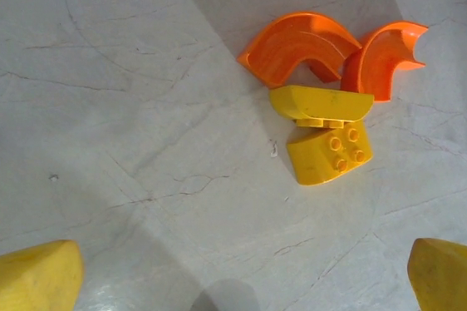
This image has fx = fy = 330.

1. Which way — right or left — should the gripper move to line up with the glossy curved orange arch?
Right.
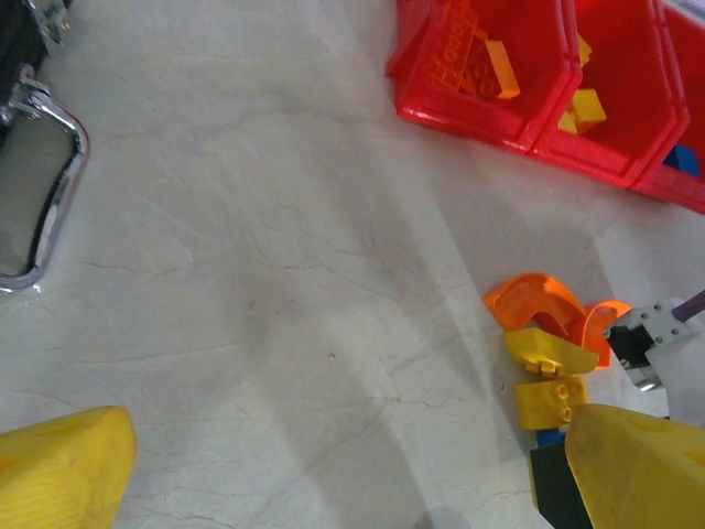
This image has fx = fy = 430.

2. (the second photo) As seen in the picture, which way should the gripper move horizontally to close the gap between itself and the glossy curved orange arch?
Right.
